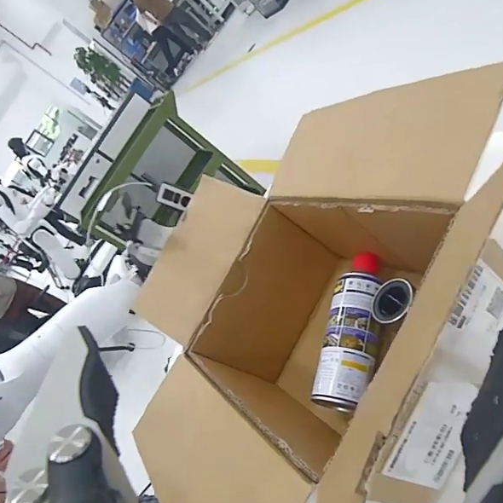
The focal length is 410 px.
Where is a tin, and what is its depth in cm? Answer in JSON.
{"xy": [396, 298], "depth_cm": 46.2}
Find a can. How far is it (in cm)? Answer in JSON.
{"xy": [349, 348], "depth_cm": 46.5}
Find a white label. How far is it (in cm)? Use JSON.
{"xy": [436, 434], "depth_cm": 34.3}
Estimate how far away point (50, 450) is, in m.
0.078
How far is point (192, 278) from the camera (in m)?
0.592
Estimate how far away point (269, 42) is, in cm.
385.5
